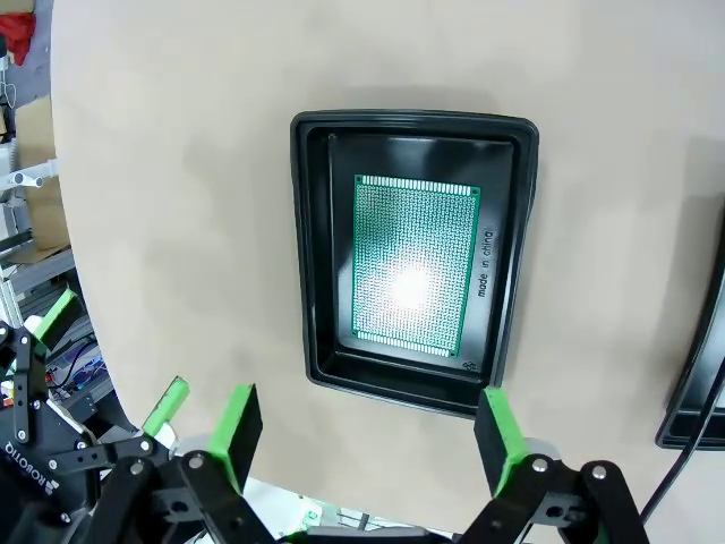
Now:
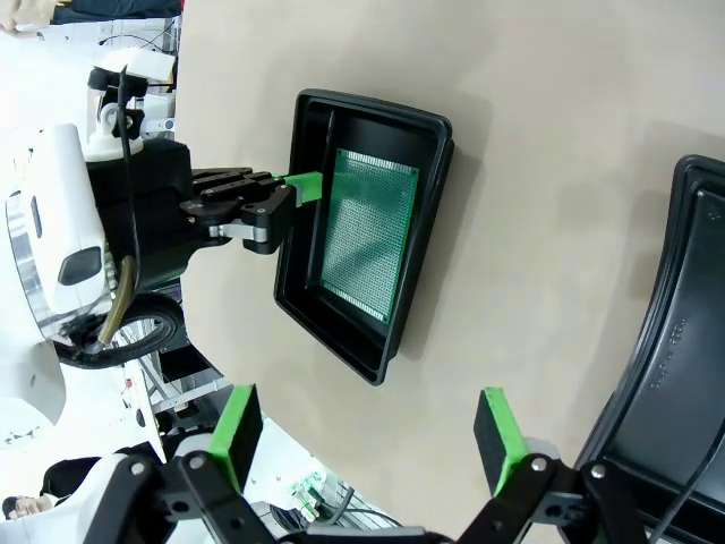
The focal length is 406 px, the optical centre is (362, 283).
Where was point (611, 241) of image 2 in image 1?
[665, 244]
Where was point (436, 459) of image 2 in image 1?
hidden
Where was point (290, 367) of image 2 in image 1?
[299, 431]
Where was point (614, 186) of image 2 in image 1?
[667, 197]
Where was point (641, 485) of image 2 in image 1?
[700, 424]
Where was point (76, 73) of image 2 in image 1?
out of view
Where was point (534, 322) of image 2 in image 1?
[602, 326]
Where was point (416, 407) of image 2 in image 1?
hidden
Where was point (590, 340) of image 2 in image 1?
[651, 328]
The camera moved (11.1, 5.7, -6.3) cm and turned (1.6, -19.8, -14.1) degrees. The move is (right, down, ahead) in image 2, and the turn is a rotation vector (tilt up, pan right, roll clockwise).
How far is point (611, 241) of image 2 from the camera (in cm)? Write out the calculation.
Match in image 1: (665, 244)
Lens distortion: too large to triangulate
Depth by eye ≈ 18.8 cm
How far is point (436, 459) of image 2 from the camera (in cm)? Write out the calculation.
Match in image 1: hidden, so can't triangulate
Depth by eye ≈ 30.9 cm
